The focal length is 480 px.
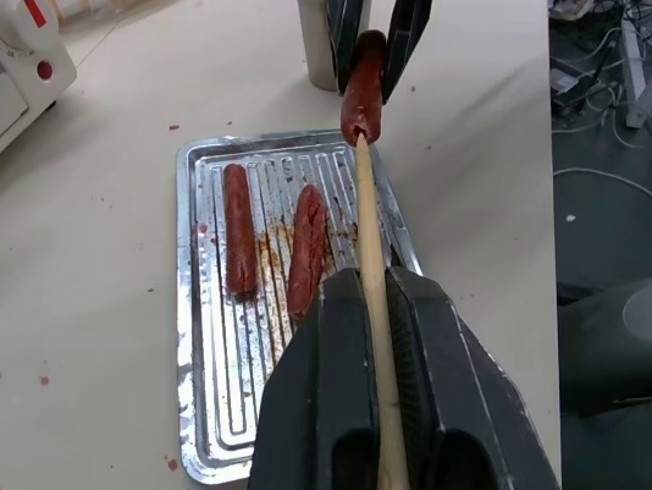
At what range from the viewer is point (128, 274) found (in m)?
0.297

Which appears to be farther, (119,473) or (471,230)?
(471,230)

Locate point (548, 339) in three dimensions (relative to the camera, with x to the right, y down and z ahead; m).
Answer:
(0.118, 0.050, 0.248)

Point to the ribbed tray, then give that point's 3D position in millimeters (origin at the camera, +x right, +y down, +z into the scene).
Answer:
[210,425], at (-57, 89, 233)

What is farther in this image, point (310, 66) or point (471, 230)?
point (310, 66)

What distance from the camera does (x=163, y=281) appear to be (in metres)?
0.291

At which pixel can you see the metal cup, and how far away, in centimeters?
(311, 28), 35.7 centimeters

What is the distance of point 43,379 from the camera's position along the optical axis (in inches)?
10.20

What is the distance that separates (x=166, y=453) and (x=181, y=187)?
169 millimetres

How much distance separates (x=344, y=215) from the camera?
12.24 inches

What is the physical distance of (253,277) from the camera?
27.7 cm

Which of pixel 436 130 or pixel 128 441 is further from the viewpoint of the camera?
pixel 436 130

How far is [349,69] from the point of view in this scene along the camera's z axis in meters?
0.215

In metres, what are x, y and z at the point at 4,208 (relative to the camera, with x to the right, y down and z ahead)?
(-0.228, -0.026, 0.341)

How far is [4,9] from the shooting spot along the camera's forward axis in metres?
0.300

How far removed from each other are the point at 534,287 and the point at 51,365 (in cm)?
27.2

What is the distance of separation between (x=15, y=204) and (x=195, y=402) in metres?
0.216

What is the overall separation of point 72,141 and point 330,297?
1.227 ft

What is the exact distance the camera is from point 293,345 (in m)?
0.072
